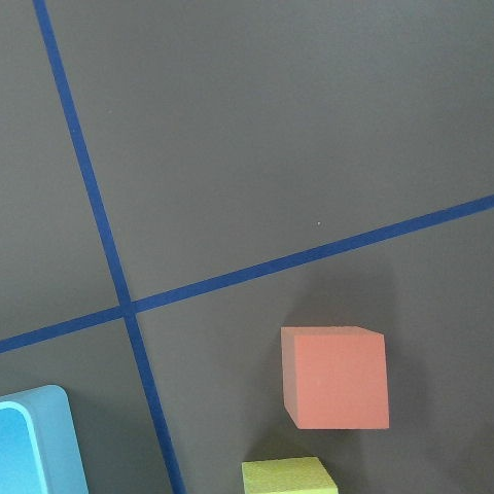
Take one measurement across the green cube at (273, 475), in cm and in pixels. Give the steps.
True span ≈ 6.1 cm
Endpoints: (243, 475), (328, 475)
Span in the image = 328 - 243 = 85 px
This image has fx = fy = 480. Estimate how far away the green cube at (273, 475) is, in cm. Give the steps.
Depth = focal length · true span / span in the image = 480 · 6.1 / 85 = 34.4 cm
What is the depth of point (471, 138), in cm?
38.4
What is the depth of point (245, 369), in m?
0.383
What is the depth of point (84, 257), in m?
0.395
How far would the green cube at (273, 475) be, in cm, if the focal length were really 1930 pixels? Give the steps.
Depth = focal length · true span / span in the image = 1930 · 6.1 / 85 = 138.5 cm
